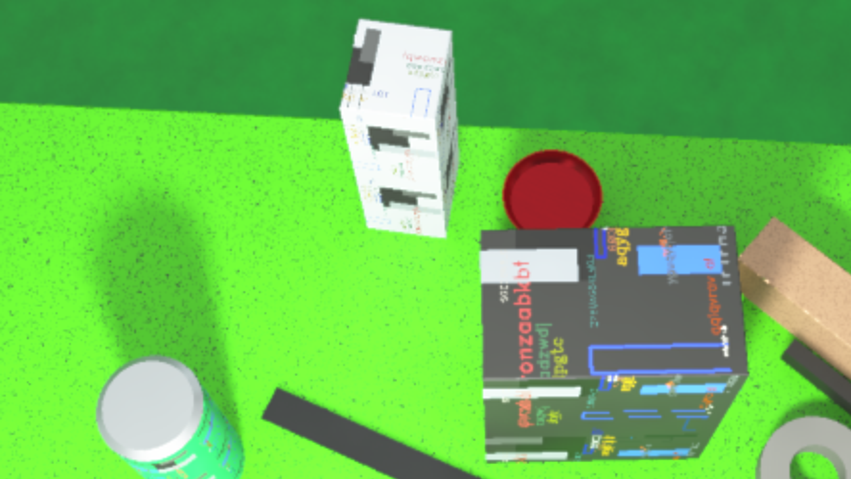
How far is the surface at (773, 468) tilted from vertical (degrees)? 90
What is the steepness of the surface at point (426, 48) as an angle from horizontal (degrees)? 0
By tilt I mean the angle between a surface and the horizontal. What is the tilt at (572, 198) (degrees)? 0
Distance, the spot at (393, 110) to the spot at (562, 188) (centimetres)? 19.3
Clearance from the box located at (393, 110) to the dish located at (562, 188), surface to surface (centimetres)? 3.0
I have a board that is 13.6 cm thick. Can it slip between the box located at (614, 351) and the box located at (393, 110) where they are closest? nope
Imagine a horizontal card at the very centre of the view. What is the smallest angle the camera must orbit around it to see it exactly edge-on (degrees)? 69
